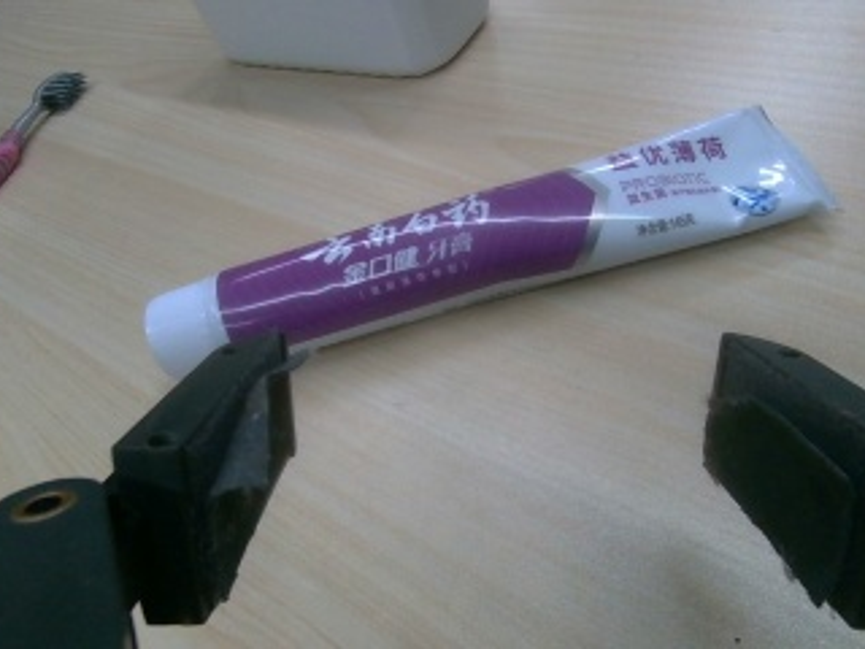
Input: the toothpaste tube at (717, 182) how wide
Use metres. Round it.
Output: It's about 0.03 m across.
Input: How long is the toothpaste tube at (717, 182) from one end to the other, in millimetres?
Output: Around 195 mm, longest side.
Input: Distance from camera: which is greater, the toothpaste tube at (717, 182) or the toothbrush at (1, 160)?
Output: The toothbrush is further away.
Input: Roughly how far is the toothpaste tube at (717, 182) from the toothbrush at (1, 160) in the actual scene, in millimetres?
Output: Just about 335 mm.
